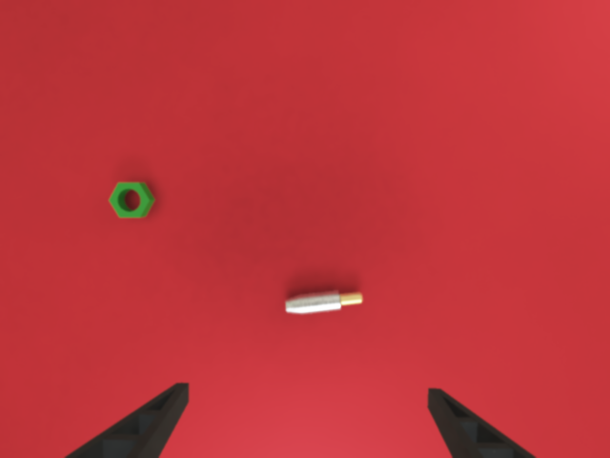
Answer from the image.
How far back from the lens is the plug at (321,301)? [meters] Answer: It's about 0.217 m away.
So how far away from us is the nut at (120,199) in this picture? [meters] Answer: Close to 0.215 m.
How far is the spot at pixel (363,314) from where the picture was taken? [meters] Answer: That's 0.228 m.
What's the camera depth reading for the spot at pixel (111,60)? [meters] Answer: Somewhere near 0.214 m.
Distance from camera to the spot at pixel (100,350): does it exceed 0.5 m? True or false? Answer: false
dist the plug at (321,301) to the nut at (120,199)? [meters] Answer: 0.105 m
Estimate depth: the spot at pixel (574,122). [meters] Answer: 0.221 m, roughly.
